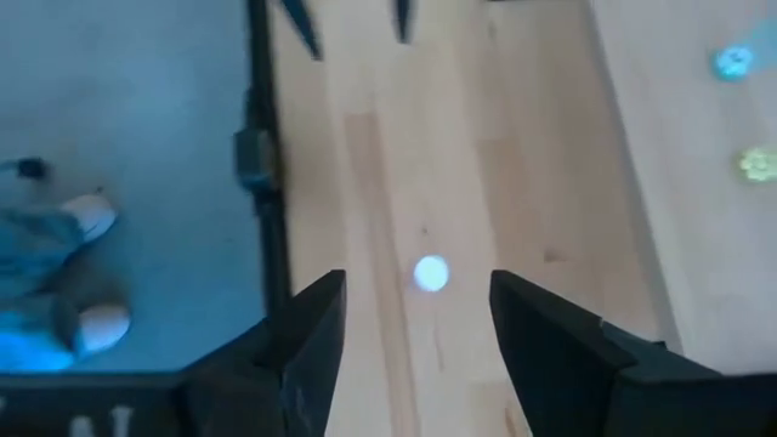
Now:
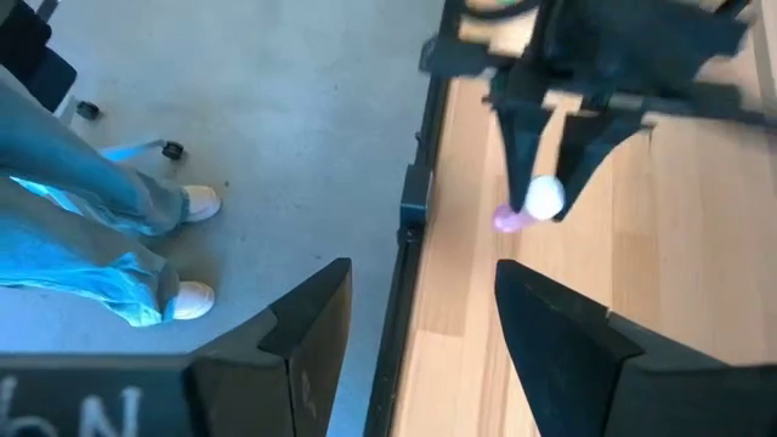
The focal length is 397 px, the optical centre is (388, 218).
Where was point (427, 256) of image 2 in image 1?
[294, 222]
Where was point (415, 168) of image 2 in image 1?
[245, 134]
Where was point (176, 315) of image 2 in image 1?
[90, 347]
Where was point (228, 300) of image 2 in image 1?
[144, 313]
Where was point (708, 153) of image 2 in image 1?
[548, 35]
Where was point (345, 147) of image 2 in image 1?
[220, 114]
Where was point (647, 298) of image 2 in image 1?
[519, 198]
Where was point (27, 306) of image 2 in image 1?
out of view
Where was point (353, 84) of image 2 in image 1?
[207, 41]
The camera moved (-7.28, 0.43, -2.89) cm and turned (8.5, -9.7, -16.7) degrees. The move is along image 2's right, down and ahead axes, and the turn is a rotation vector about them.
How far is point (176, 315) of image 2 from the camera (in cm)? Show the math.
Same point in image 1: (90, 347)
Lens distortion: small
Without the rotation = (90, 347) rotated by (-8.5, 9.7, 16.7) degrees = (144, 319)
Parallax in x = 144 - 176 = -32 px
Pixels from centre = 144 - 388 = -244 px
Depth = (focal length * move right - pixels from centre * move ahead) / parallax = (397 * (-7.28) - (-244) * (-2.89)) / (-32) = (-2890.16 - 705.16) / (-32) = -3595.32 / (-32) = 112.4 cm
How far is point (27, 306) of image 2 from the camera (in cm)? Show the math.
Same point in image 1: out of view, so can't triangulate
Depth by eye ~ 119.4 cm
